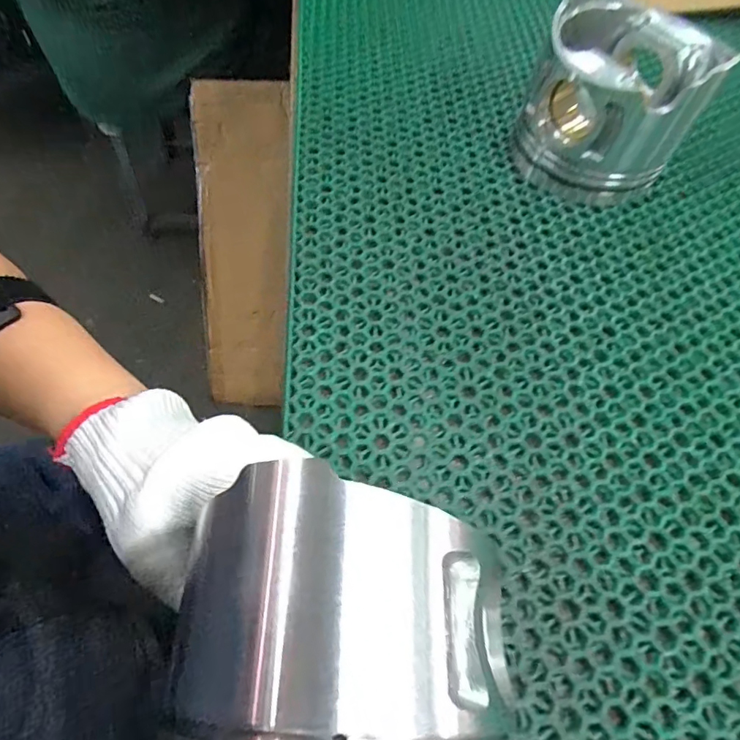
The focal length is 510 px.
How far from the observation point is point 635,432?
293mm

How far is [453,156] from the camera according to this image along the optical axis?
1.278 ft

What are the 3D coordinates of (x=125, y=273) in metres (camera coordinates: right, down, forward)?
(-0.640, -0.253, 1.275)

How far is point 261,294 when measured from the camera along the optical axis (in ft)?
2.929

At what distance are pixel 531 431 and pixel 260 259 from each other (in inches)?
26.70

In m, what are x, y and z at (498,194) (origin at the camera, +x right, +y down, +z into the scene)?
(0.094, -0.130, 0.375)

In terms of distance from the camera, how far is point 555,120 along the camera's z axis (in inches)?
13.49

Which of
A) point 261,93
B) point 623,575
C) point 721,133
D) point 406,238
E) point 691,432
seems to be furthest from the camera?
point 261,93

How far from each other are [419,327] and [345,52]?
0.290m

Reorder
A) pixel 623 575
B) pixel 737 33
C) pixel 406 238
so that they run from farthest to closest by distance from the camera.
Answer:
pixel 737 33, pixel 406 238, pixel 623 575

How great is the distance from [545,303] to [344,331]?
0.429ft

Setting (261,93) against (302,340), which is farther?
(261,93)

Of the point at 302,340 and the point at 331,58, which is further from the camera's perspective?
the point at 331,58

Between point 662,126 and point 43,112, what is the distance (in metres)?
1.065

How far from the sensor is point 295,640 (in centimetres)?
15.4

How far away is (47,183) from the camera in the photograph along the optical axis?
1052mm

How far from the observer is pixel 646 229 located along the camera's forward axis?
1.204ft

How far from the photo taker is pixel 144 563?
7.49 inches

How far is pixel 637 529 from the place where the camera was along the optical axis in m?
0.267

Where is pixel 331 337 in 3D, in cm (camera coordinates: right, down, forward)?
(-2.4, -2.0, 30.7)

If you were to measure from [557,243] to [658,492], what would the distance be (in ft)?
0.562

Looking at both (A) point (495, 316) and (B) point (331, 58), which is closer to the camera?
(A) point (495, 316)

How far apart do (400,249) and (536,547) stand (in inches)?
7.83
